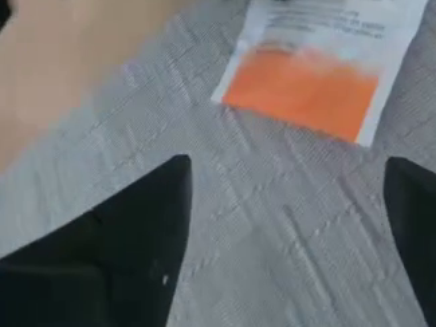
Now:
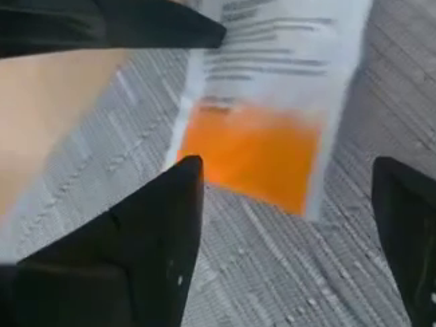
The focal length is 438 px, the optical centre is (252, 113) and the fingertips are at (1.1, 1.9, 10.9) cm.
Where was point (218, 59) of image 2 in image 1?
[284, 11]
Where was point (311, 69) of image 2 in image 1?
[373, 31]
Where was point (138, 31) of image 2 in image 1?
out of view
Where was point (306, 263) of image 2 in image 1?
[339, 186]
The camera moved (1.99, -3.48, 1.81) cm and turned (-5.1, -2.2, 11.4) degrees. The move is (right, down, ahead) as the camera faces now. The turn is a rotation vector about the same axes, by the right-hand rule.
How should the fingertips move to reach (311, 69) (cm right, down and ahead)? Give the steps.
In image 1: (373, 31)
Lens distortion: small
Corrected for the turn = (373, 31) rotated by (5.1, 2.2, -11.4) degrees = (371, -36)
Disparity in y = -36 - 69 = -105 px
Pixels from centre = -36 - 113 = -149 px
Depth = (focal length * move down - pixels from centre * move ahead) / disparity = (438 * (-3.48) - (-149) * 1.81) / (-105) = (-1524.24 - (-269.69)) / (-105) = -1254.55 / (-105) = 11.9 cm
Right of the camera = (x - centre x) * depth / focal length = (311 - 252) * 11.9 / 438 = 1.6 cm
Down from the camera = (y - centre y) * depth / focal length = (69 - 113) * 11.9 / 438 = -1.2 cm
From the fingertips = (right, down, depth) - fingertips = (1.6, -1.2, 11.9) - (1.1, 1.9, 10.9) = (0.5, -3.1, 1.0) cm
Would closing now pinch that exact spot? no
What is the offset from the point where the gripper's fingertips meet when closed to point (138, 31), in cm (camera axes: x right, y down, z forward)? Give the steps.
In image 1: out of view, so can't triangulate
Depth ~ 12.2 cm
Right of the camera = (x - centre x) * depth / focal length = (138 - 252) * 12.2 / 438 = -3.2 cm
Down from the camera = (y - centre y) * depth / focal length = (31 - 113) * 12.2 / 438 = -2.3 cm
From the fingertips = (right, down, depth) - fingertips = (-3.2, -2.3, 12.2) - (1.1, 1.9, 10.9) = (-4.3, -4.2, 1.3) cm
Would closing now pinch that exact spot? no
